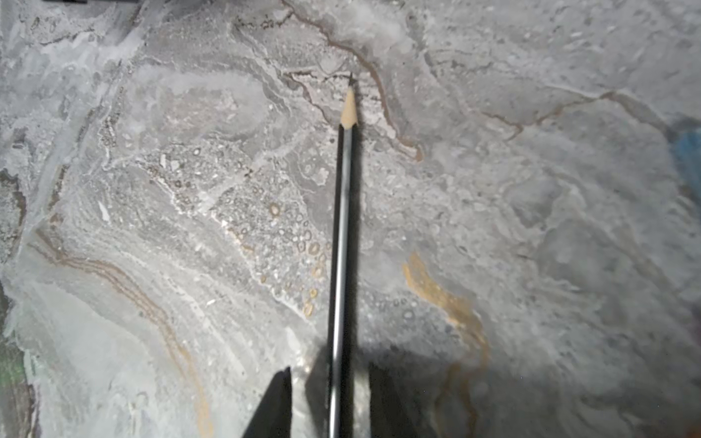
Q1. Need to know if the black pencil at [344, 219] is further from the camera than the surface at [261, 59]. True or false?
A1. false

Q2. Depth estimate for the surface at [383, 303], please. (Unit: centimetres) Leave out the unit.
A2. 10.1

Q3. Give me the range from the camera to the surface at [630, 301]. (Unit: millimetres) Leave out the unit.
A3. 85

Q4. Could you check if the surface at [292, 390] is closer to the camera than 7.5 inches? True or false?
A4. true

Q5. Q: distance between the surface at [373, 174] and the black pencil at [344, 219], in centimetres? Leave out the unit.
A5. 1.7

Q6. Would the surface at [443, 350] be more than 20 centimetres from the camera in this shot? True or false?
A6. false

